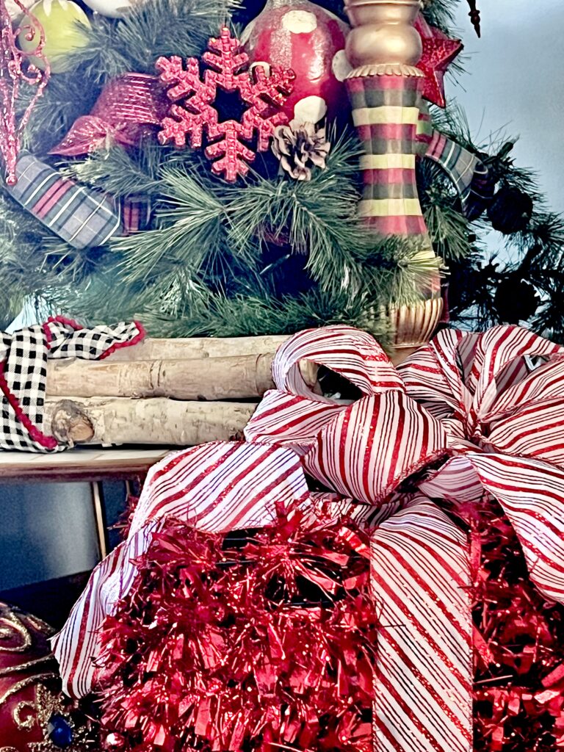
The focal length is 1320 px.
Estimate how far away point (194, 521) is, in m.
0.817
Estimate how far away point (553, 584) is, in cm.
76.2
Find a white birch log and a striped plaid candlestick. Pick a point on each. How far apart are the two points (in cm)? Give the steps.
White birch log: at (168, 377), depth: about 105.8 cm
Striped plaid candlestick: at (388, 152), depth: about 110.6 cm
Gap in the image plane: about 26.1 cm
Depth gap = 110.6 - 105.8 = 4.8 cm
Total distance = sqrt(gap in the image plane^2 + depth gap^2) = sqrt(26.1^2 + 4.8^2) = 26.5 cm
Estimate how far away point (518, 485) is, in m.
0.778
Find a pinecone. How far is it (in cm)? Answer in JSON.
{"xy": [300, 149], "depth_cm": 111.8}
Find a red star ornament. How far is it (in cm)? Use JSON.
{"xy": [435, 59], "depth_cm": 113.4}
